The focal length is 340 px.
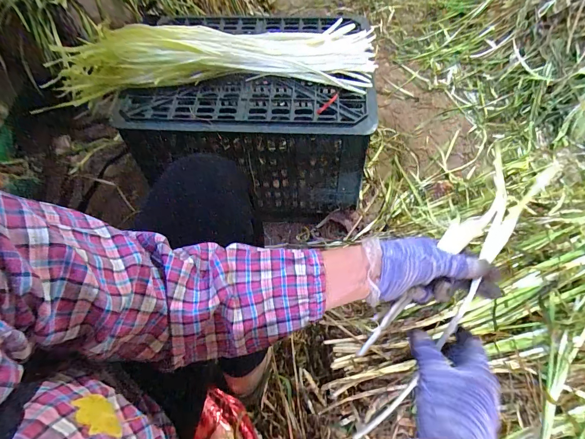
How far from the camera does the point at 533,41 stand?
3.311ft

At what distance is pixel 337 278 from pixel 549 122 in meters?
0.974

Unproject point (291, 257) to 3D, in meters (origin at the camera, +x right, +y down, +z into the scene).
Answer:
(-0.001, 0.040, 0.355)

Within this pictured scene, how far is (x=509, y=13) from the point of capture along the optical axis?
1.072 metres

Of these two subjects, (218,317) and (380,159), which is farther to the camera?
(380,159)

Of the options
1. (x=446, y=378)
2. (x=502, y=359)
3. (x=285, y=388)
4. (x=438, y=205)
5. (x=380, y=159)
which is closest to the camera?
(x=446, y=378)

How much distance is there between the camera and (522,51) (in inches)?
40.60

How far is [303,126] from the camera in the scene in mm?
600

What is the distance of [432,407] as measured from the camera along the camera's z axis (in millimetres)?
306

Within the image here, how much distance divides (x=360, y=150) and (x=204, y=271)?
406 mm

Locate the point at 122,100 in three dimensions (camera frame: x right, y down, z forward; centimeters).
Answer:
(-32.1, -22.4, 64.0)

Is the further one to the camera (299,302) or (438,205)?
(438,205)

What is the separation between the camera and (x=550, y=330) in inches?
20.27

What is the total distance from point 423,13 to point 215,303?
1.437m

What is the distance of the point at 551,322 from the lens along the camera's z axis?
521mm

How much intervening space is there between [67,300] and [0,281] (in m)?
0.047

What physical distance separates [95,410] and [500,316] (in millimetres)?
552

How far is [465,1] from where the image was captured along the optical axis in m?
1.211

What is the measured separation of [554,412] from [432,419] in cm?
30.2

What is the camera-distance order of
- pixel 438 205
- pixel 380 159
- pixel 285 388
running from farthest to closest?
pixel 380 159 > pixel 438 205 > pixel 285 388

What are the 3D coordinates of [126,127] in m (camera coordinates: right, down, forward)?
(-0.311, -0.172, 0.633)

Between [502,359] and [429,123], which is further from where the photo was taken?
[429,123]

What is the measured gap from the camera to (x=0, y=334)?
185mm
